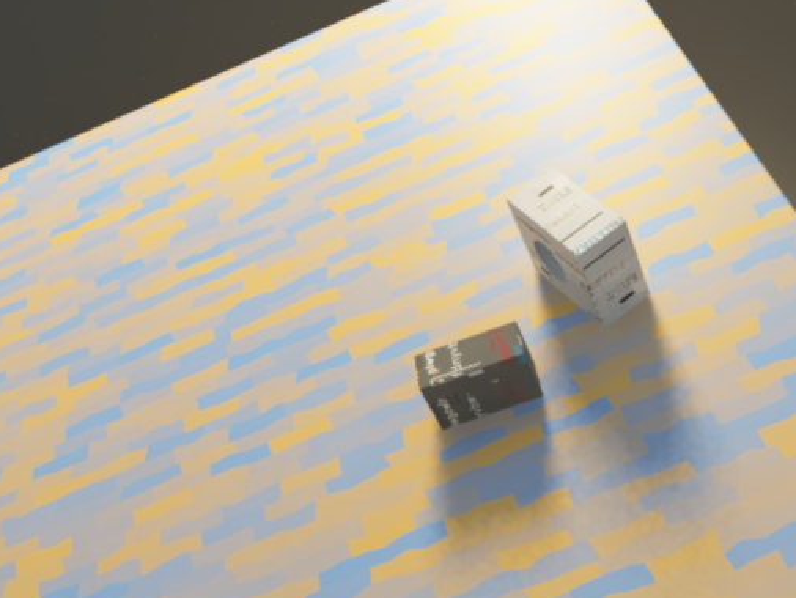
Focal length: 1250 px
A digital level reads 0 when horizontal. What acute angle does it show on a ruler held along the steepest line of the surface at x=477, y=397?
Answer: About 90°
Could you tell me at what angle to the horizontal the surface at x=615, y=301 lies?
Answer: About 90°
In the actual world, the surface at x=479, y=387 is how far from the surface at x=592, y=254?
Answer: About 14.1 cm
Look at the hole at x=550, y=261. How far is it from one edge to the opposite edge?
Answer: About 4.5 cm
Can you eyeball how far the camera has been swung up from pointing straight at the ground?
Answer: About 47°
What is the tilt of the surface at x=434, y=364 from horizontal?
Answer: About 0°
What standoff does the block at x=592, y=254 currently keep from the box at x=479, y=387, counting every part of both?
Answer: About 6.4 cm
